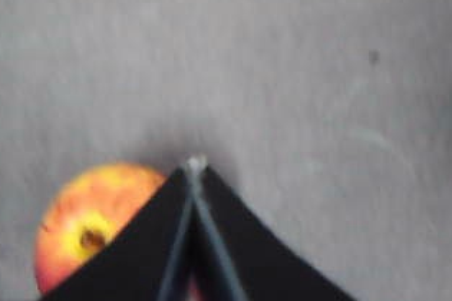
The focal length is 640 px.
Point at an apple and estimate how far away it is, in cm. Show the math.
Position in the image: (98, 225)
Edge pixels: (34, 269), (133, 163)
Span in pixels = √((133 - 34)² + (269 - 163)²) = 145 px
Actual span ≈ 6.3 cm
Depth = focal length × actual span / span in pixels = 640 × 6.3 / 145 = 27.8 cm
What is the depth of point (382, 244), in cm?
29.8
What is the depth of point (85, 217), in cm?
27.8
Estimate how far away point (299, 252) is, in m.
0.307
